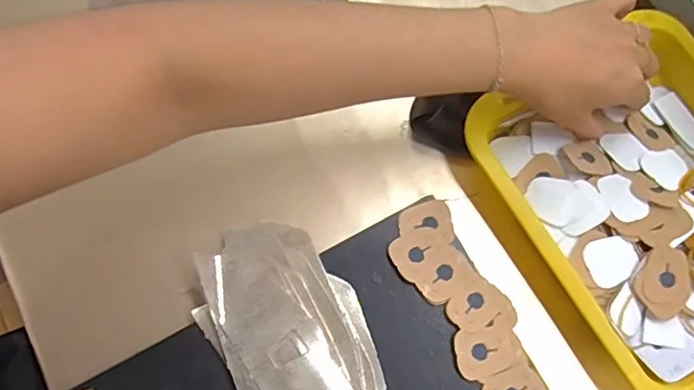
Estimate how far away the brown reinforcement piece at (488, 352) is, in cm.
38.5
